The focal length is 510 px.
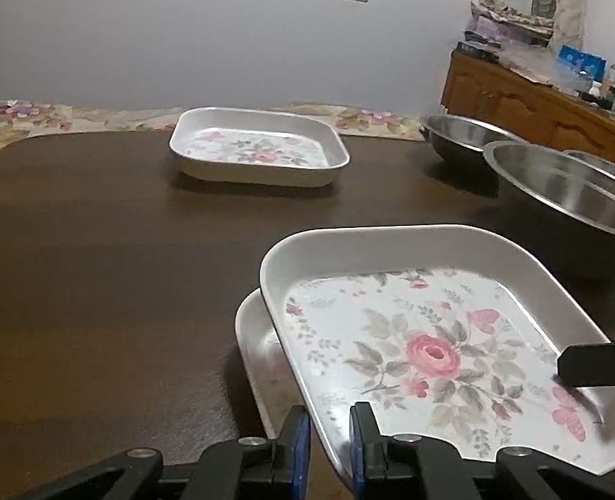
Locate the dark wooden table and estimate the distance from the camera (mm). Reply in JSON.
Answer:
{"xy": [81, 270], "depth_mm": 273}

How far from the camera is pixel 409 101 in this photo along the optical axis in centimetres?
246.5

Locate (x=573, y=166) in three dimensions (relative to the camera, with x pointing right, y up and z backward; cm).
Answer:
(24.7, 8.4, -42.4)

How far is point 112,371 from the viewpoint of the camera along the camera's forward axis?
0.212m

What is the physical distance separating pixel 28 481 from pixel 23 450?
0.015 meters

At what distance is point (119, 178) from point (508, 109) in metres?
1.973

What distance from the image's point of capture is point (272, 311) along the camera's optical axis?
187mm

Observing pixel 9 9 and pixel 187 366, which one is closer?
pixel 187 366

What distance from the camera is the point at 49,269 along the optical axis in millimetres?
270

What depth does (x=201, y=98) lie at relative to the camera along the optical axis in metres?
2.197

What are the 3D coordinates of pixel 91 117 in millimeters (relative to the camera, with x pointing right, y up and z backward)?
(-627, 396, -1346)

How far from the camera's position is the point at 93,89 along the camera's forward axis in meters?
2.026

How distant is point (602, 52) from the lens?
188.7 centimetres

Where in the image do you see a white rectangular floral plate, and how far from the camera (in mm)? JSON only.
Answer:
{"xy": [439, 350], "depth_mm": 209}

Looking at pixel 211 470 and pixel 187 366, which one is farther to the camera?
pixel 187 366

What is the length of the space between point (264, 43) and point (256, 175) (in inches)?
77.55

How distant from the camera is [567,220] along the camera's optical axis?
0.310m

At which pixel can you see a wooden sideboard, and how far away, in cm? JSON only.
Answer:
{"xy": [603, 135], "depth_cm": 149.9}

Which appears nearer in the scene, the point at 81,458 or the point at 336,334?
the point at 81,458

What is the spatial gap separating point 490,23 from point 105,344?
7.859 ft

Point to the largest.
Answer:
[577,209]
